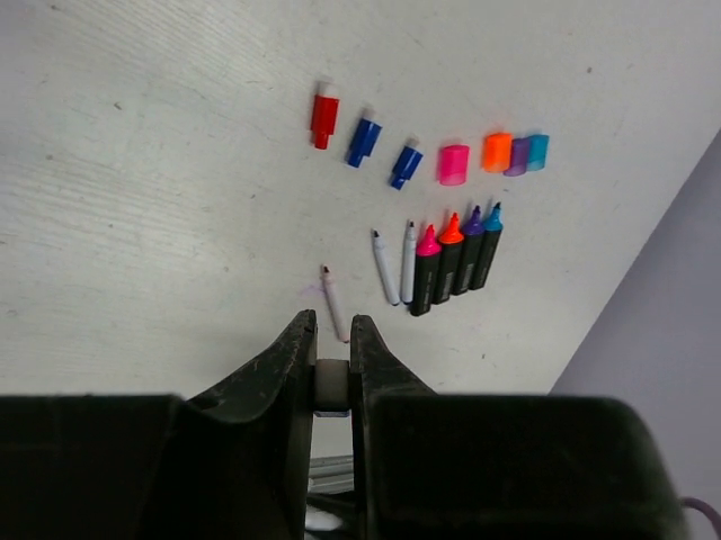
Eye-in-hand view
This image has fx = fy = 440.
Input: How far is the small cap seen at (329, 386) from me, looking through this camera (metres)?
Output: 0.118 m
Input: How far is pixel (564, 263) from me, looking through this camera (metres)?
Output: 0.588 m
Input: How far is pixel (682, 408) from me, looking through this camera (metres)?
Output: 0.673 m
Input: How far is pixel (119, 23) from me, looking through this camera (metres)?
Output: 0.216 m
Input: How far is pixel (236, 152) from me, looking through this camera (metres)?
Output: 0.278 m
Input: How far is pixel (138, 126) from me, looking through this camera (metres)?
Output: 0.241 m
